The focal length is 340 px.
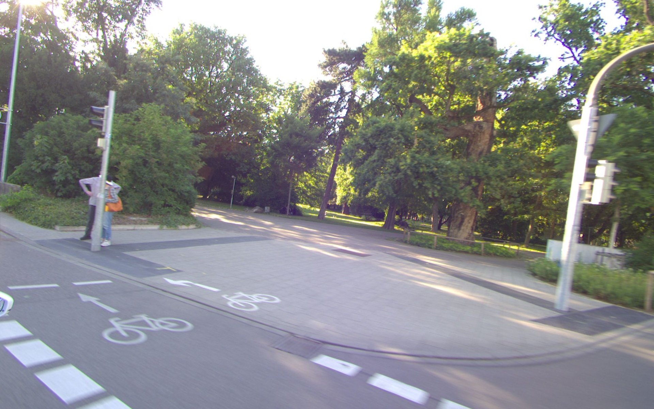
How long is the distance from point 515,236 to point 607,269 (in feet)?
130

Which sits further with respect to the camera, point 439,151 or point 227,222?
point 227,222

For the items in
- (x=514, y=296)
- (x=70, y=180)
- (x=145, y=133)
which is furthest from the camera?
(x=145, y=133)

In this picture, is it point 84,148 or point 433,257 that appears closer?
point 84,148

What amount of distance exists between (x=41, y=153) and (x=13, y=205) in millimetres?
1887

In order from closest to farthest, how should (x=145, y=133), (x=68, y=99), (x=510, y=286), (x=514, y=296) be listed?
1. (x=514, y=296)
2. (x=510, y=286)
3. (x=145, y=133)
4. (x=68, y=99)

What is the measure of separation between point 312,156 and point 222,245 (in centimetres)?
2096

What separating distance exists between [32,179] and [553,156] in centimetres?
1909

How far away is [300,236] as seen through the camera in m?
15.6

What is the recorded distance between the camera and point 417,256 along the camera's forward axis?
1381 cm

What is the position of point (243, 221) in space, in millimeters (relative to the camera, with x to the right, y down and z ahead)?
(-5258, 435, 20807)

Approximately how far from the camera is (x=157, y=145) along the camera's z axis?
13.1 meters

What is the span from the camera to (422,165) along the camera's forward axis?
15950mm

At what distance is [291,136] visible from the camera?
3070 centimetres

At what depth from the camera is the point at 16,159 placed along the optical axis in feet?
47.2

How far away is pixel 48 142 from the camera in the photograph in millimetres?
10799

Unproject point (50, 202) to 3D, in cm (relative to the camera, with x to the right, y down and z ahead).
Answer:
(-860, -33, 1040)

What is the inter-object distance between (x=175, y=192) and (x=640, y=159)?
16144 millimetres

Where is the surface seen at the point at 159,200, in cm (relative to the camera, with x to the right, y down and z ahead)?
(-647, -47, 1286)

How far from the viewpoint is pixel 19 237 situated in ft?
26.3

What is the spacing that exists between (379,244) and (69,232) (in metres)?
12.1

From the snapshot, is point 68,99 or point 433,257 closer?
point 433,257

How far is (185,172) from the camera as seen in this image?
13.6 metres
